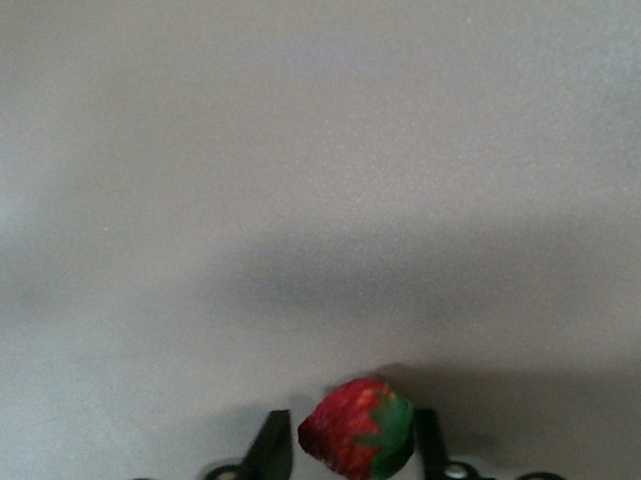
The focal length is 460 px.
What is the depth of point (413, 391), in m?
0.16
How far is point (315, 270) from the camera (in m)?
0.16
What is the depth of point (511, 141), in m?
0.13
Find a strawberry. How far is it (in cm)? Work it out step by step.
Pixel: (358, 430)
Edges: (322, 400), (404, 461)
Apparent span = sqrt((404 - 322)^2 + (461 - 400)^2) = 102 px
Real span: about 3.1 cm
Depth = focal length * real span / apparent span = 460 * 3.1 / 102 = 14.0 cm
